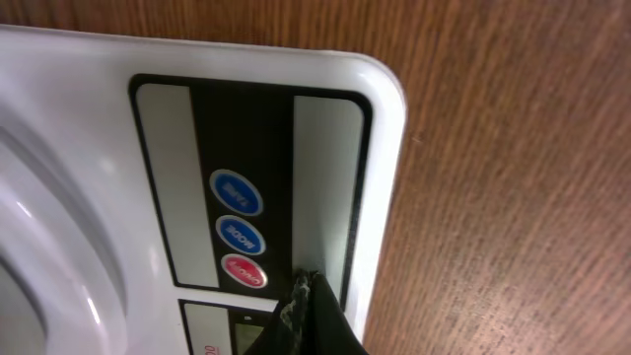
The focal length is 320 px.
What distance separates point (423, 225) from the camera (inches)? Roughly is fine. about 4 inches
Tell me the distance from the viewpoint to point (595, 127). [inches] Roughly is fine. about 3 inches
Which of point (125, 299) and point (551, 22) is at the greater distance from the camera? point (125, 299)
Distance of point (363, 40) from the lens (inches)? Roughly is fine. about 3 inches
